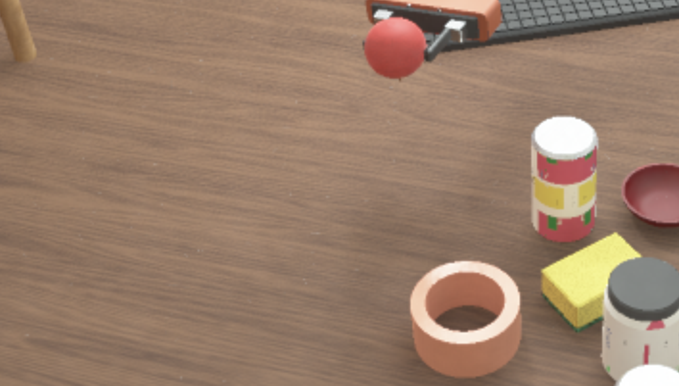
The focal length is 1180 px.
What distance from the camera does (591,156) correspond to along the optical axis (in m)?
1.159

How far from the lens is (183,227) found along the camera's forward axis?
1317 millimetres

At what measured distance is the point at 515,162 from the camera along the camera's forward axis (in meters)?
1.332

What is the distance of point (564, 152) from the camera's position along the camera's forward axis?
115.0cm

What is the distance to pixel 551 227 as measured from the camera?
47.84 inches

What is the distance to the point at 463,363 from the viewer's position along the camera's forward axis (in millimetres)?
1104

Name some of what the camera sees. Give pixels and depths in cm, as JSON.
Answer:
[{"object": "can", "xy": [562, 179], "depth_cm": 116.6}]

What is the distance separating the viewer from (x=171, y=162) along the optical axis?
1402 mm

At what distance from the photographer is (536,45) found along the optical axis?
4.902 feet
